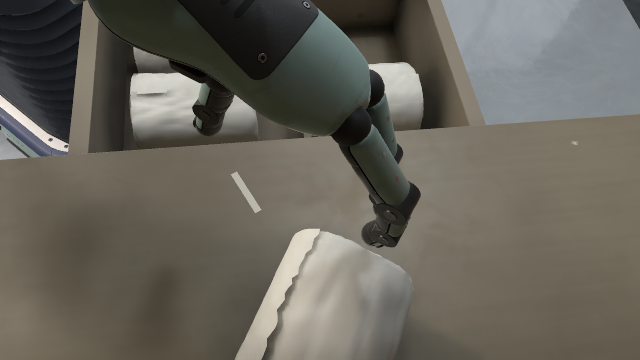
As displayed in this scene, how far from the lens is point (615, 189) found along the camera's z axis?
0.38m

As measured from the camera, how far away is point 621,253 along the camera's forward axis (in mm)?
353

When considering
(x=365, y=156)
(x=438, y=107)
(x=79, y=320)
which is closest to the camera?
(x=365, y=156)

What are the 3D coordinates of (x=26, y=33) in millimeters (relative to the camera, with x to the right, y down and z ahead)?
(-440, -220, 710)

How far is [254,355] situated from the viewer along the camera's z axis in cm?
22.6

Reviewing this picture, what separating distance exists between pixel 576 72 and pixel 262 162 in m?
1.53

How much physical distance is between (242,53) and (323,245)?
0.14m

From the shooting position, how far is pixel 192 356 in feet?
0.95

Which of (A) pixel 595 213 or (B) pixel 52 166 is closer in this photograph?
(B) pixel 52 166

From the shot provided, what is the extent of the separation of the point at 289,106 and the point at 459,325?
23.1cm

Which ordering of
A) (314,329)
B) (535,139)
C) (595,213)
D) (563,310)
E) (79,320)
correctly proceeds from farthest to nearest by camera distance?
(535,139), (595,213), (563,310), (79,320), (314,329)

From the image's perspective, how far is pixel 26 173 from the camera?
334 millimetres

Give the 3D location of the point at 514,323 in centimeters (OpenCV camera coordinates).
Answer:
(13.1, 9.7, 32.0)

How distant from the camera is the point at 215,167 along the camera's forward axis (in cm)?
35.1

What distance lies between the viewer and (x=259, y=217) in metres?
0.34

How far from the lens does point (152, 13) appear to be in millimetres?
131

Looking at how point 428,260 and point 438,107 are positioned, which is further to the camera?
point 438,107

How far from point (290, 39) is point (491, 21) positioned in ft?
5.51

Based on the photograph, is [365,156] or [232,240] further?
[232,240]

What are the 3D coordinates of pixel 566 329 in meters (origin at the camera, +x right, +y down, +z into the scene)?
(0.167, 0.102, 0.322)

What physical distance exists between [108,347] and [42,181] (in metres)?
0.13

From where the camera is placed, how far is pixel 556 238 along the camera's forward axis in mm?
353

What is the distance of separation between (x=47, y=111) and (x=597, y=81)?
5.177 ft
